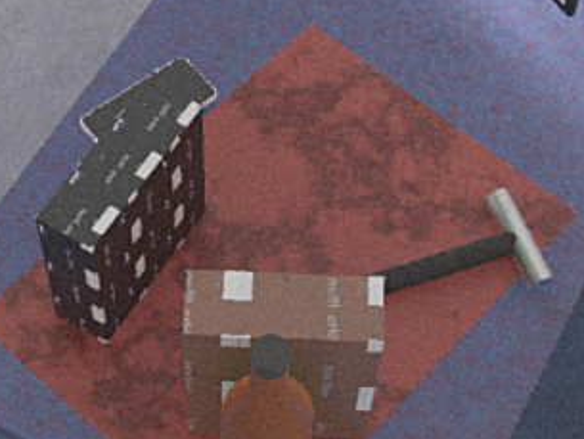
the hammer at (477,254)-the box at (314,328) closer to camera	The box.
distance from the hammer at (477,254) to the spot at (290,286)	1 foot.
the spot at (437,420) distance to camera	5 feet.
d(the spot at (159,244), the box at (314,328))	1 foot.
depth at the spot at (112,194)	4 feet.
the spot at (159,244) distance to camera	5 feet.
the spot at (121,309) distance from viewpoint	5 feet.
